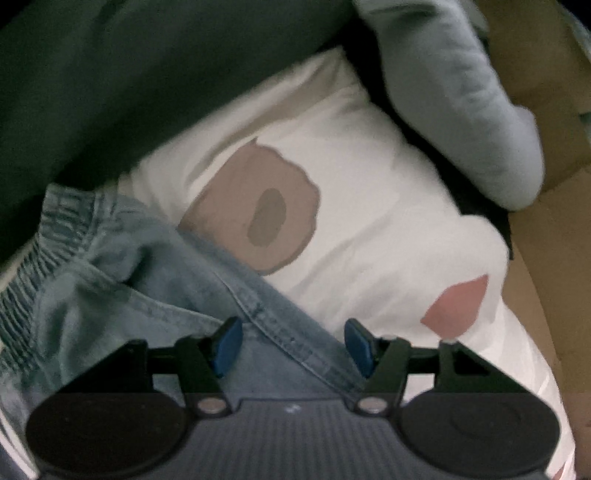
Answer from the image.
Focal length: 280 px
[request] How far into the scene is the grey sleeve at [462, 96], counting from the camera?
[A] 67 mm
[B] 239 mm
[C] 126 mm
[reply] C
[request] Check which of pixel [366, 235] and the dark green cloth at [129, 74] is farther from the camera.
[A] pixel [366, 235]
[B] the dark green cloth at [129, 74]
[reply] A
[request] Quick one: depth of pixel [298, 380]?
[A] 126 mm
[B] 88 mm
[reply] A
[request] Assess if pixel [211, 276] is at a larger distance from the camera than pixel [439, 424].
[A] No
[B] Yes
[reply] B
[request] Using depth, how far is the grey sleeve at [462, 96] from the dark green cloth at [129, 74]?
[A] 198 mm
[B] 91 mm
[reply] A
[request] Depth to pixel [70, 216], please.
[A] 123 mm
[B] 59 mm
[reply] A
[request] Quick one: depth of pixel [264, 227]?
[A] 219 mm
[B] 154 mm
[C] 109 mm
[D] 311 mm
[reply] B
